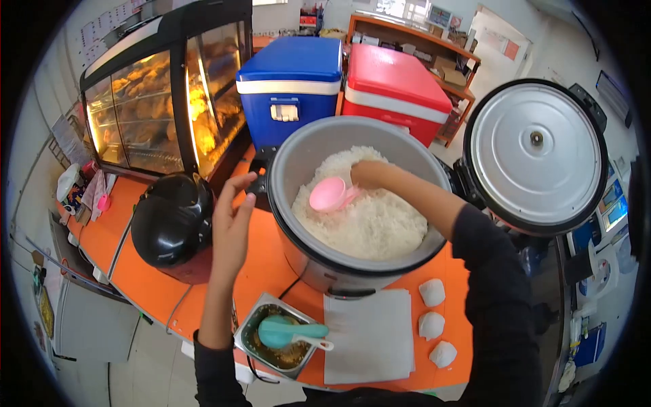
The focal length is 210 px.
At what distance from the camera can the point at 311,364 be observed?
16.78 inches

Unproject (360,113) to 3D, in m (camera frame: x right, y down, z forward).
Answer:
(0.097, -0.266, 0.531)

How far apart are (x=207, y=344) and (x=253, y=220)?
1.429 feet

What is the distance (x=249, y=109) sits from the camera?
0.581 meters

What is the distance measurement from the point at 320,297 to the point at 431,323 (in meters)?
0.348

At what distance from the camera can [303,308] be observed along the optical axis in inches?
21.20

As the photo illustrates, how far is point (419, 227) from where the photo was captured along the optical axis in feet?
1.323

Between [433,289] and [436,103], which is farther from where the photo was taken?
[433,289]

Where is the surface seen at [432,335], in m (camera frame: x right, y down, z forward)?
(0.325, 0.384, 0.487)

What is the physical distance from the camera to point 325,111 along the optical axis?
580 mm

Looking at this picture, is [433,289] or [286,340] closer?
[286,340]

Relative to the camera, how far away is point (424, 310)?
535 mm

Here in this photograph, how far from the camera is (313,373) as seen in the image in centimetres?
41.5

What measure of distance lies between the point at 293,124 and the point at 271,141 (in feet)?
0.297

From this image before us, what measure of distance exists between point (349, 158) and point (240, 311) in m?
0.546

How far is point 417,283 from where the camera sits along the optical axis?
1.883 feet

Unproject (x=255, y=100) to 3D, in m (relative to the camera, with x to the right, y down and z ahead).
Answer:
(-0.213, -0.330, 0.547)

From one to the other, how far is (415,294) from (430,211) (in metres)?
0.403

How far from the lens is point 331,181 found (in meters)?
0.523

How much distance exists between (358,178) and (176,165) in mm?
637
